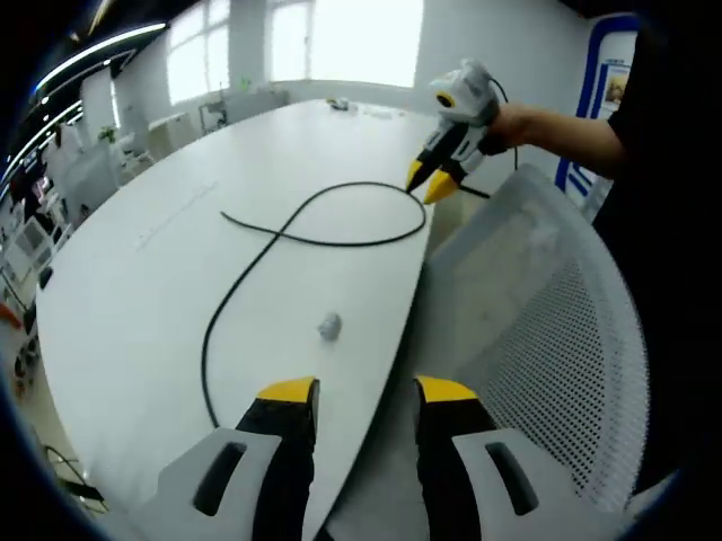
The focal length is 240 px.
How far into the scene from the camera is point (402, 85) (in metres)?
1.685

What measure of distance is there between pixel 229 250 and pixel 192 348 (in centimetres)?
19.0

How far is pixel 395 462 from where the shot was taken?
19.8 centimetres

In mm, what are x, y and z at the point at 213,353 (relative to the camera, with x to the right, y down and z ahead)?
(-196, 104, 254)

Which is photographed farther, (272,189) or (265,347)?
(272,189)

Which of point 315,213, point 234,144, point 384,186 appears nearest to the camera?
point 315,213

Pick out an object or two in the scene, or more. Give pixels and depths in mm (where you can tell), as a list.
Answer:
- gland (329, 327): 302 mm
- cable (284, 231)

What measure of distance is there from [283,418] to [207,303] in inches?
12.24

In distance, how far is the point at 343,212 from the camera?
0.481 m

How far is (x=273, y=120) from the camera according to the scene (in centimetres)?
106.8

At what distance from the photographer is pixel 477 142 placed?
0.233m

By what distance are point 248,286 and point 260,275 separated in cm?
2.7

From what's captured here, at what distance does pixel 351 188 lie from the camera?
0.554m

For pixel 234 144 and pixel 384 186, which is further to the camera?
pixel 234 144

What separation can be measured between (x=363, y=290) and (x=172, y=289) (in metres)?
0.325

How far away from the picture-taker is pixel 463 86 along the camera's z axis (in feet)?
0.625

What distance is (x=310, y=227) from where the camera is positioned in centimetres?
43.7

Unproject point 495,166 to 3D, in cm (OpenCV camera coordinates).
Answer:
(122.2, -99.9, 182.3)
